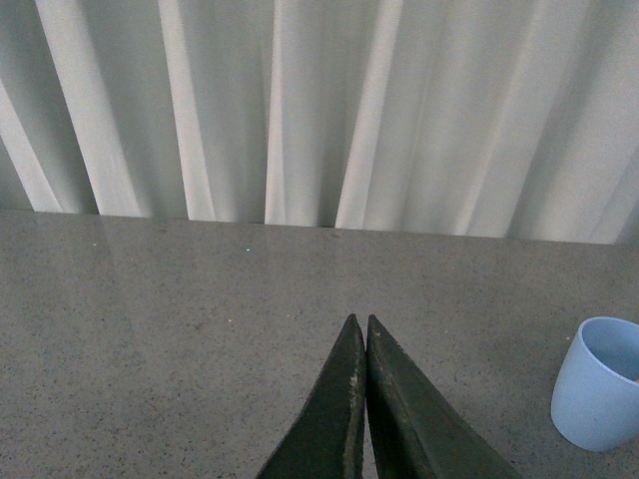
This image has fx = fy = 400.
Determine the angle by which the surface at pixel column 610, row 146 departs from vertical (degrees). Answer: 5
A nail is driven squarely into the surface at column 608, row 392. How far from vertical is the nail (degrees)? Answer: 85
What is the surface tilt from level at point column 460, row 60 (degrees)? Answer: 84
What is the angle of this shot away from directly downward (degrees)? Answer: 59
